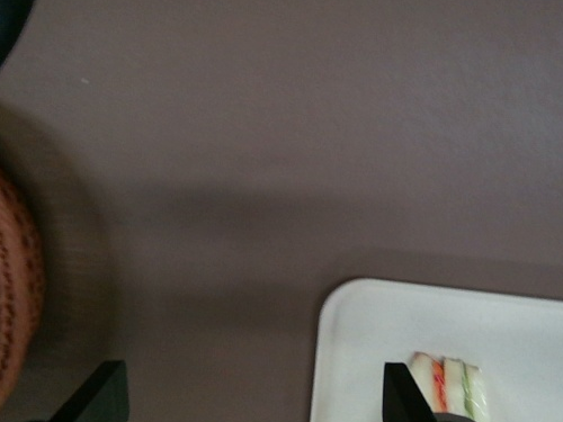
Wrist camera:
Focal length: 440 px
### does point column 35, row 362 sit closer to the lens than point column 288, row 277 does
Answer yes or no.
No

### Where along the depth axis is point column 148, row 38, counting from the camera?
313 mm

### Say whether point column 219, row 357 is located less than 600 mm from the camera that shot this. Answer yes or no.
Yes

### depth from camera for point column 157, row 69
314 mm

